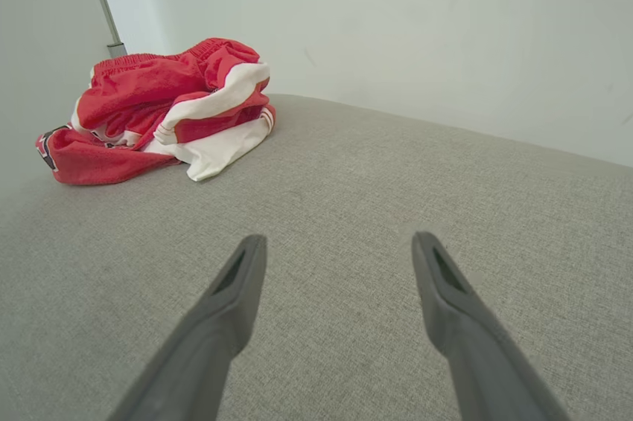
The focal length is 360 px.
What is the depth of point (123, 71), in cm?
37.7
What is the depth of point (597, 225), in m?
0.257
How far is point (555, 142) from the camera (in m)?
0.554
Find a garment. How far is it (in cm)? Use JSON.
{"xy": [176, 108], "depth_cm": 33.4}
